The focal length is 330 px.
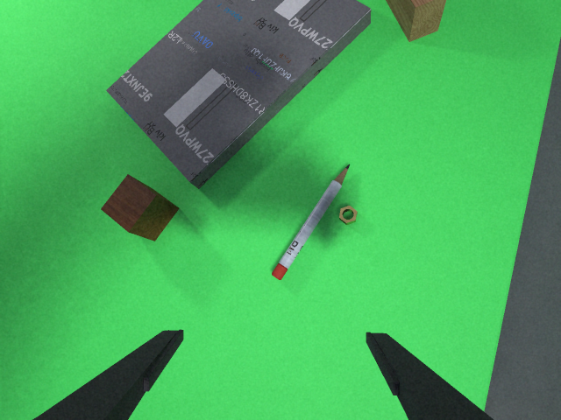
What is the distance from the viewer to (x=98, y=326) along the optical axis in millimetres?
287

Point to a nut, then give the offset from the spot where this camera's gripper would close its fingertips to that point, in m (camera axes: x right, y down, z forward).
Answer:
(344, 211), offset (0.053, -0.056, 0.114)

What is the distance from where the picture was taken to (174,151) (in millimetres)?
302

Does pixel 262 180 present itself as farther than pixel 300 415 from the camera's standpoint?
Yes

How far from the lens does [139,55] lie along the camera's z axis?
0.37 meters

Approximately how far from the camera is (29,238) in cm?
33.2

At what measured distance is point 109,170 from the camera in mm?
335

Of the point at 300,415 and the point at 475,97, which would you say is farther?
the point at 475,97

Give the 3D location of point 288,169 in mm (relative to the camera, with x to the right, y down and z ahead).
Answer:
(7, -36, 290)

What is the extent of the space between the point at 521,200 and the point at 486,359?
0.377 ft

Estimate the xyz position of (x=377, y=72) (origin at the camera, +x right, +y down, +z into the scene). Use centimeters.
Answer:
(8.8, -12.5, 29.8)

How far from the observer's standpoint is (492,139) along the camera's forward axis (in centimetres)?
25.7

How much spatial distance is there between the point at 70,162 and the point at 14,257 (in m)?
0.11

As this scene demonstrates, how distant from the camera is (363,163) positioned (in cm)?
27.6

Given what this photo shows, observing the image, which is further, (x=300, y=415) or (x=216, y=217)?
(x=216, y=217)

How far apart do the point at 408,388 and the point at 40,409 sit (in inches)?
12.54

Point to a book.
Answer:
(231, 73)

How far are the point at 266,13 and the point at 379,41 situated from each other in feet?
0.37

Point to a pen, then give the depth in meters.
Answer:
(309, 226), 0.261 meters

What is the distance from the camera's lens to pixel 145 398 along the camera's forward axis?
0.26 meters

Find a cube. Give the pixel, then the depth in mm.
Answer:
(139, 208), 268 mm
